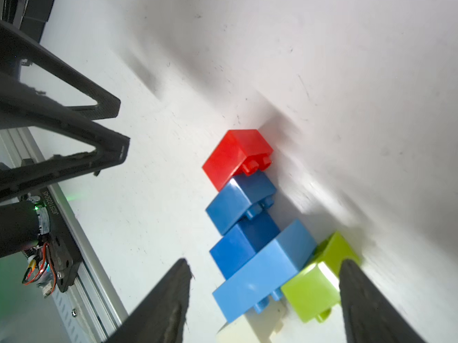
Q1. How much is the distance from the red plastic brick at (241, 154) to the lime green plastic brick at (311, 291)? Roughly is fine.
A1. 7 centimeters

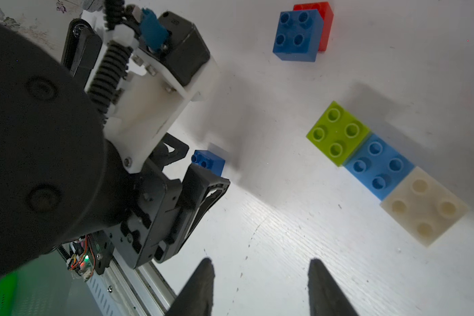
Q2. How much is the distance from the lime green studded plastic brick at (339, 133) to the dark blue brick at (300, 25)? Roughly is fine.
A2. 8 centimeters

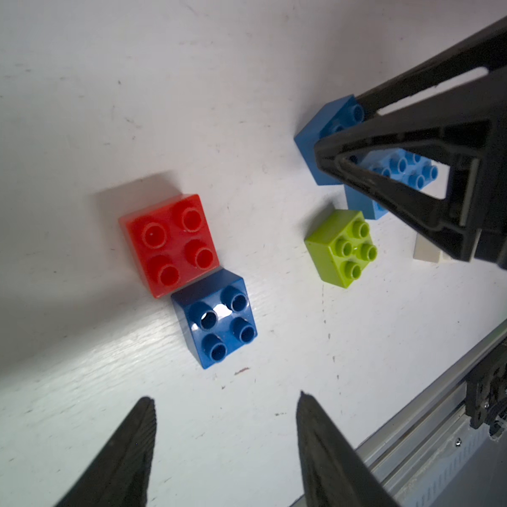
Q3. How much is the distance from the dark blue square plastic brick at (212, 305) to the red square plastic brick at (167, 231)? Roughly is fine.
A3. 4 centimeters

